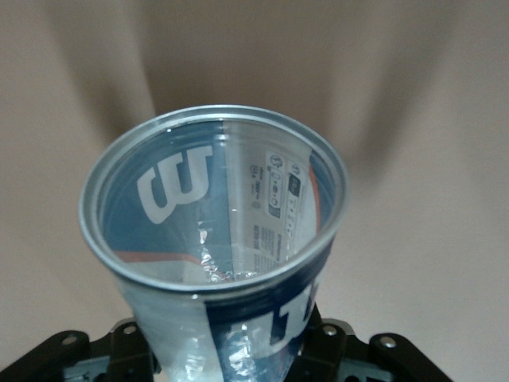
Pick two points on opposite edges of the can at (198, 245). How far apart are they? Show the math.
Physical span ≈ 9.3 cm
Opposite edges: (161, 363), (243, 106)
Span in pixels = √((243 − 161)² + (363 − 106)²) = 270 px
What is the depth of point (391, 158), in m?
0.146
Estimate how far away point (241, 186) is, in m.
0.133
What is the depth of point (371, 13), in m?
0.109
